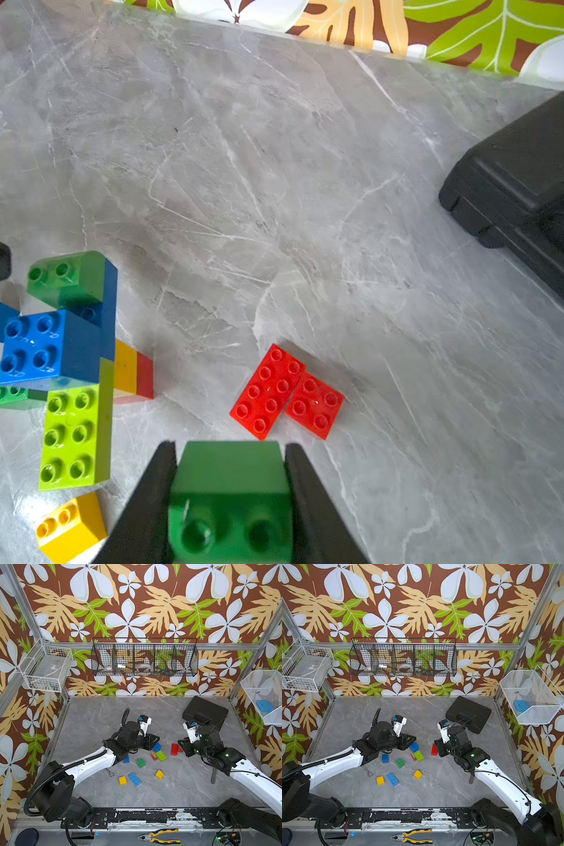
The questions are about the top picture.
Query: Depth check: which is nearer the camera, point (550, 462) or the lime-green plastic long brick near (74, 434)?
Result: The closer one is the lime-green plastic long brick near (74, 434).
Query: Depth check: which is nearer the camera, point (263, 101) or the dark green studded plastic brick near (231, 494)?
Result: The closer one is the dark green studded plastic brick near (231, 494).
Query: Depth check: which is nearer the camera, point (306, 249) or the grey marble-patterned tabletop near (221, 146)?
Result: The closer one is point (306, 249).
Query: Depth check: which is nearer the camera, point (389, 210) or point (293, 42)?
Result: The closer one is point (389, 210).
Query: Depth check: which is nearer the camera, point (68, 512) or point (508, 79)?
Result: The closer one is point (68, 512).
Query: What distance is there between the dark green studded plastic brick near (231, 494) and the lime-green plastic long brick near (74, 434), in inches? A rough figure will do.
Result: Around 5 in, point to point.
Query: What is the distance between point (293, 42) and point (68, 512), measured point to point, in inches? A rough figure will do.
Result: 21 in or so.
